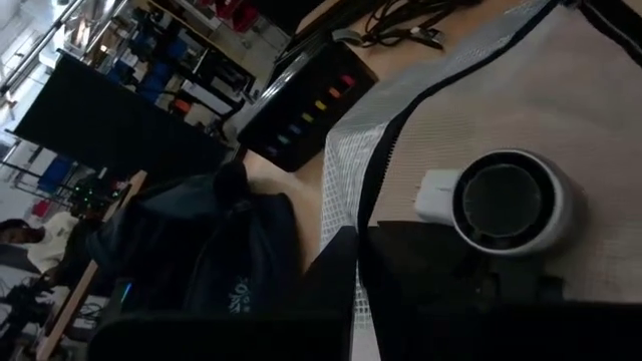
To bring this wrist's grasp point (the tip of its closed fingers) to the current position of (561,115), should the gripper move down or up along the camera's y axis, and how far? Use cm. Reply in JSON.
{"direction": "up", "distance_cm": 6.6}

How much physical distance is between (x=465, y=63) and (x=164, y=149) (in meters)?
3.471

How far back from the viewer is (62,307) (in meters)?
2.123

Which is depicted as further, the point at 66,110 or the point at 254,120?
the point at 66,110

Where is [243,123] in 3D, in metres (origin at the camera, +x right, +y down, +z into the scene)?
(-0.104, -0.077, 0.422)

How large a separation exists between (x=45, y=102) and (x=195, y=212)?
3.348 meters

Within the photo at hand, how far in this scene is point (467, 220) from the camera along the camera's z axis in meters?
0.184

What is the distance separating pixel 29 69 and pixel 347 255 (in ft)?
17.475

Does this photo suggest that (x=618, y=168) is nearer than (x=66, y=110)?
Yes

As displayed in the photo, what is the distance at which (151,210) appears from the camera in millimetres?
419

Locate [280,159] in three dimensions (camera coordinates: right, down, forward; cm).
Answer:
(-6.0, -3.3, 45.4)

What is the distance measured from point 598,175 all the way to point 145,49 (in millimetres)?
3691

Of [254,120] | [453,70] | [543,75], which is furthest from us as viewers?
[254,120]

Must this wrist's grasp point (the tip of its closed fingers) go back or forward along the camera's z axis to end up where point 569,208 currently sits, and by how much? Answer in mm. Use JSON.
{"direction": "forward", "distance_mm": 54}

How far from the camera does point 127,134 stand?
3.115m

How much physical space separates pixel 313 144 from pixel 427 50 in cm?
18.1

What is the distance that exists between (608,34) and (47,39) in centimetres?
536.0

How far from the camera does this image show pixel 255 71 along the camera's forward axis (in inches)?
145.71

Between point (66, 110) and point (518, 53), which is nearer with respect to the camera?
point (518, 53)

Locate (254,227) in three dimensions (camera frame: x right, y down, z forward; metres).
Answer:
(-0.079, 0.050, 0.372)

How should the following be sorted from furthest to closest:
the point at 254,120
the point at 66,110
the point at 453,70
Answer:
the point at 66,110 → the point at 254,120 → the point at 453,70

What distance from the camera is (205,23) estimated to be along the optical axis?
144.07 inches

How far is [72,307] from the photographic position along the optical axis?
200.8 centimetres

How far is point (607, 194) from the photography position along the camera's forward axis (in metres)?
0.184

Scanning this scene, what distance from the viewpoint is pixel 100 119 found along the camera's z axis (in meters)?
2.994

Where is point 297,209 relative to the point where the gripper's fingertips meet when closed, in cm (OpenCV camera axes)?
(-4.4, 1.4, 31.7)

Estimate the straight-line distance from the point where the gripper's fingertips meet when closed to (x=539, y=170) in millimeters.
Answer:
119
